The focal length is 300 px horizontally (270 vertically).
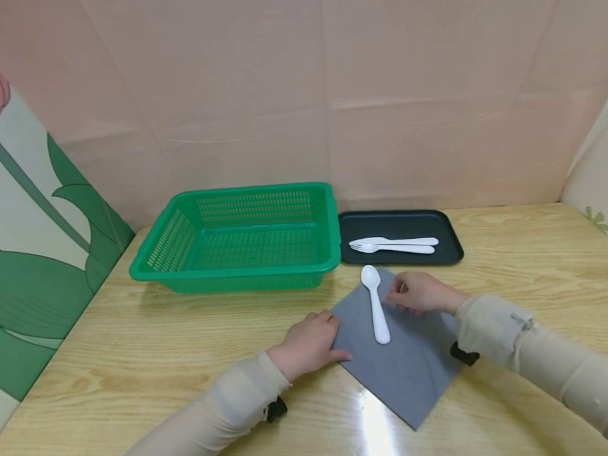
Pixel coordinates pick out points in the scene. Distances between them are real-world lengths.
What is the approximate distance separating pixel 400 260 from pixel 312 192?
236mm

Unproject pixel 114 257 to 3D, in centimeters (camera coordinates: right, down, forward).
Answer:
(-41.6, 7.1, 64.9)

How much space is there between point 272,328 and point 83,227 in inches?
16.87

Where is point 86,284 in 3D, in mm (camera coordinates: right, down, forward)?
(-417, 121, 566)

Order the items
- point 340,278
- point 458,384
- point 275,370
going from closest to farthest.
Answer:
point 275,370, point 458,384, point 340,278

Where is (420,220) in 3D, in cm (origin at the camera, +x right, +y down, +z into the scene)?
(25.3, -1.8, 65.7)

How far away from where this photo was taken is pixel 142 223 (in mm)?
748

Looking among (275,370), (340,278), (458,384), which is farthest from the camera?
(340,278)

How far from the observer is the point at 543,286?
516 millimetres

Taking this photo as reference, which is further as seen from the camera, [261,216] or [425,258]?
[261,216]

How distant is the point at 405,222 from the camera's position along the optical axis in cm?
65.5

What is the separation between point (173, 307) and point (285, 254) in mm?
239

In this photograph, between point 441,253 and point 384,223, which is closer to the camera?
point 441,253

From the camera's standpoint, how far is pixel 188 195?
0.649 m

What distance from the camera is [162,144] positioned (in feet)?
1.868

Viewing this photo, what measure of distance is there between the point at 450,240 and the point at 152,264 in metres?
0.565

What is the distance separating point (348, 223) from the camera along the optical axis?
0.673 metres

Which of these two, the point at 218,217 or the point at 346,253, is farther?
the point at 218,217

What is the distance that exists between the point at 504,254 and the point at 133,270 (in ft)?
2.171

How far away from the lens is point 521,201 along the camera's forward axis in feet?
2.249

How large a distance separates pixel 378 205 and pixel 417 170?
0.383 feet

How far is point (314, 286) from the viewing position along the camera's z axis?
537mm

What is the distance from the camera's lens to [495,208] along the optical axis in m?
0.691
